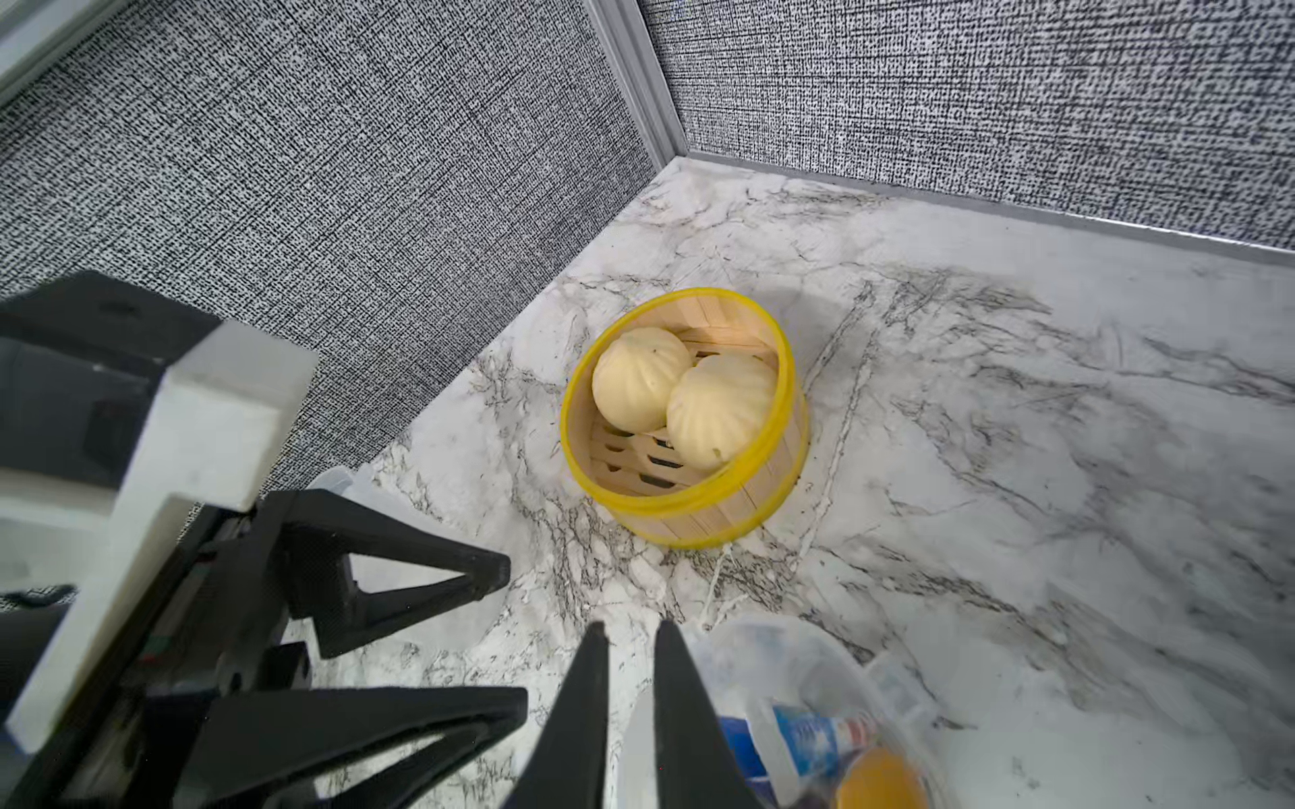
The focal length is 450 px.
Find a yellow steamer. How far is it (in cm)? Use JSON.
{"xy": [699, 503], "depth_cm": 25.2}
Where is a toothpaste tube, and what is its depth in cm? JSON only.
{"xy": [814, 736], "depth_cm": 12.1}
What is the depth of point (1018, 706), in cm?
19.6
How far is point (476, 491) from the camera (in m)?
0.43
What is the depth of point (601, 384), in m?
0.33
